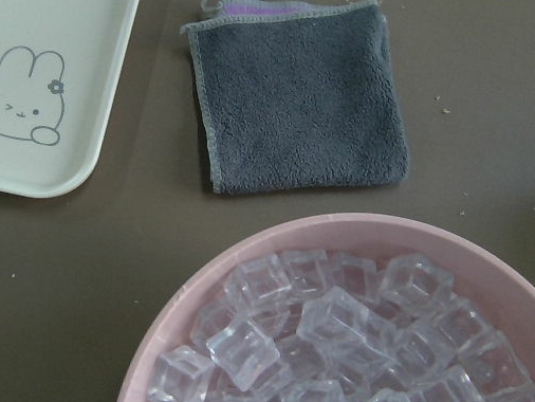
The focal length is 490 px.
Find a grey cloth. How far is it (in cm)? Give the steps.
Pixel: (297, 101)
Opposite edges: (201, 108), (391, 76)
Apparent size = √((391 - 201)² + (108 - 76)²) = 193 px
True size ≈ 12.0 cm
Depth = focal length · true size / apparent size = 490 · 12.0 / 193 = 30.5 cm
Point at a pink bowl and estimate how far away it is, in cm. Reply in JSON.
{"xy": [506, 298], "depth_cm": 20.9}
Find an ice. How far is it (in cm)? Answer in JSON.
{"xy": [182, 370], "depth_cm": 22.0}
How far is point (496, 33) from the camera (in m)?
0.33
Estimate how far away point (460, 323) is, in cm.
22.3
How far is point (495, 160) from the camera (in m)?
0.32
